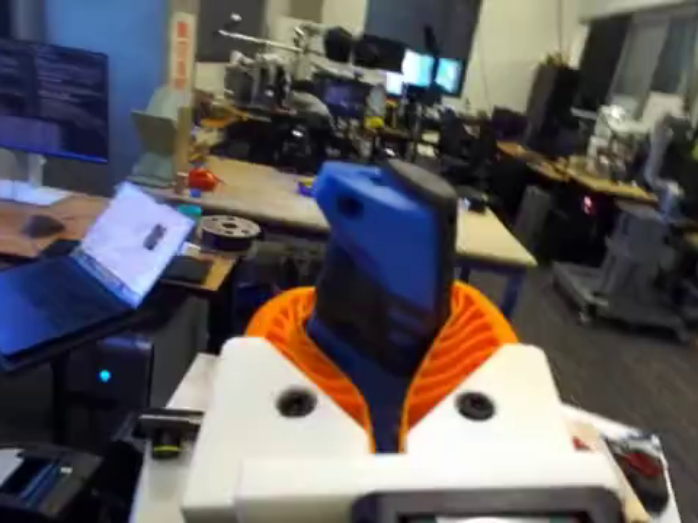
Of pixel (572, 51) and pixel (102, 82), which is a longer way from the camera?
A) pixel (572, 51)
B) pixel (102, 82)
A
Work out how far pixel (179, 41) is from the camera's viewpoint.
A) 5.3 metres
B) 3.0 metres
B
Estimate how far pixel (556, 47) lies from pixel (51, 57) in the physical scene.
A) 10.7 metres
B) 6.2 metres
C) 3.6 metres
B
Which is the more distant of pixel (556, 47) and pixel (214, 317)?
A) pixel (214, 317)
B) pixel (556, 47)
B
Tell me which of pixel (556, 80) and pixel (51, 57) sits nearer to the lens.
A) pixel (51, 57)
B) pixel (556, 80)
A
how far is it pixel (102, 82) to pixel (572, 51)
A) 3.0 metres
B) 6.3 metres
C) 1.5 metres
B
